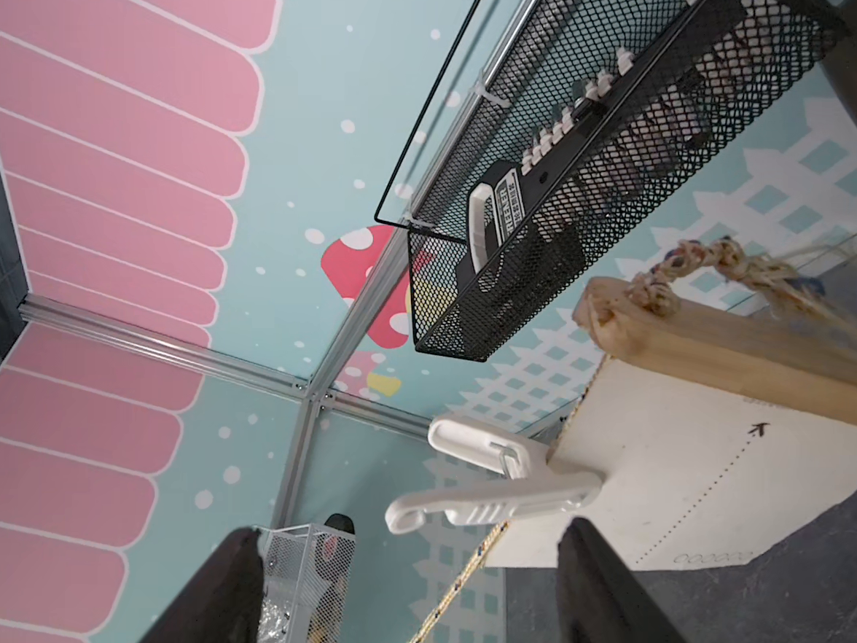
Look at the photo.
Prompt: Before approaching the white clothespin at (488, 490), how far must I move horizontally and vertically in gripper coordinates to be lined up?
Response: 2.4cm to the right, then 2.5cm down

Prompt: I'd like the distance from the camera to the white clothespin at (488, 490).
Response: approximately 14.2cm

